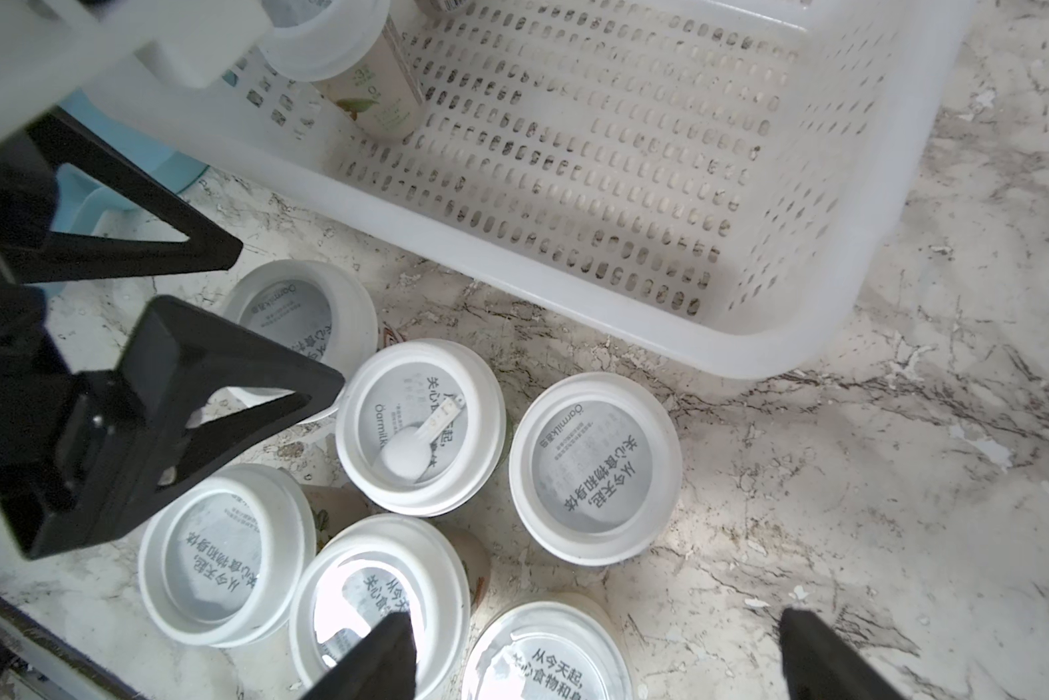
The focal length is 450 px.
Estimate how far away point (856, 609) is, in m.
0.225
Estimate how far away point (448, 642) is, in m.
0.169
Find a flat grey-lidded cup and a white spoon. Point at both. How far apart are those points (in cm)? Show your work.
Flat grey-lidded cup: at (547, 689), depth ≈ 17.9 cm
White spoon: at (421, 441), depth ≈ 18.9 cm
Gap across the image ≈ 10.6 cm
Depth gap = 18.9 − 17.9 = 1.0 cm
Distance = √(gap across the image² + depth gap²) = √(10.6² + 1.0²) = 10.6 cm
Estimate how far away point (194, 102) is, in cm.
21.6
